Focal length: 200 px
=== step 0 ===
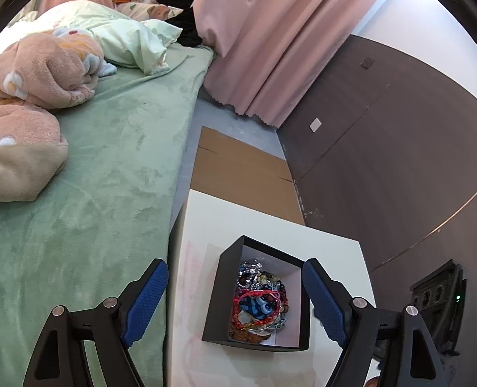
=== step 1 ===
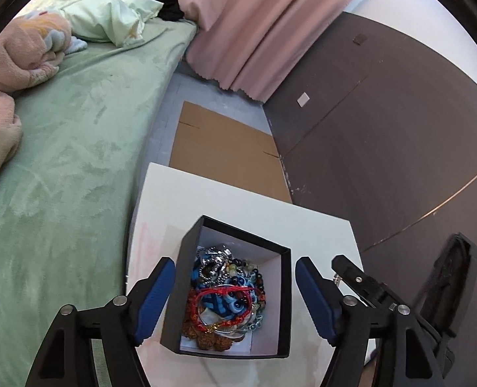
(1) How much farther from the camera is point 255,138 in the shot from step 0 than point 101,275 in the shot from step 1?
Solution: 134.1 cm
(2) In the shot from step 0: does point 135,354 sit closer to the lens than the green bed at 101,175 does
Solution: yes
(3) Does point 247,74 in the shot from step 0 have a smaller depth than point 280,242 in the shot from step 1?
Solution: no
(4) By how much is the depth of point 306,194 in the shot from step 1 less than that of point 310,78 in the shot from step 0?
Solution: 29.4 cm
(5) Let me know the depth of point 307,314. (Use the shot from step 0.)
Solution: around 19.1 cm
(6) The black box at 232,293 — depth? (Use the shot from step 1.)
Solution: around 16.6 cm
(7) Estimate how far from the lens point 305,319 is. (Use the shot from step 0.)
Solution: around 19.0 cm
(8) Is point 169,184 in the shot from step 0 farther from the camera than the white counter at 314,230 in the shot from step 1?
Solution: no
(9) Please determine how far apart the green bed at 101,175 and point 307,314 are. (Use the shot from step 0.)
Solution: around 31.7 cm
